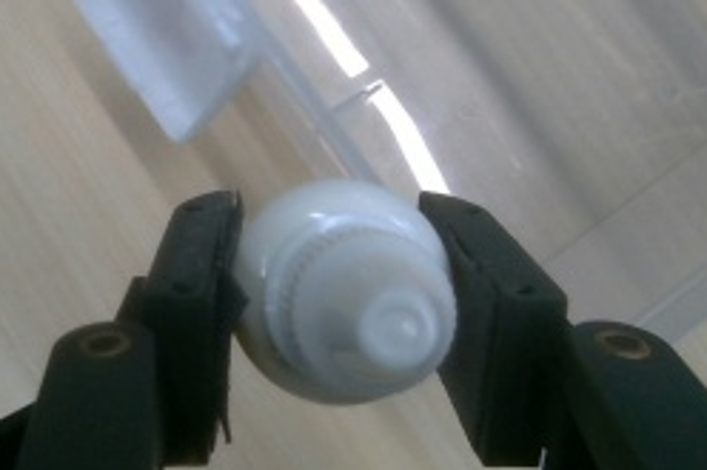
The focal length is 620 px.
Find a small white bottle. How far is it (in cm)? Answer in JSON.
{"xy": [346, 289], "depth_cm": 7.3}
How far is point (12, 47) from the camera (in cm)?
26.5
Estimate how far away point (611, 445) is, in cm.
5.7
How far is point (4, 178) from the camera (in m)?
0.260
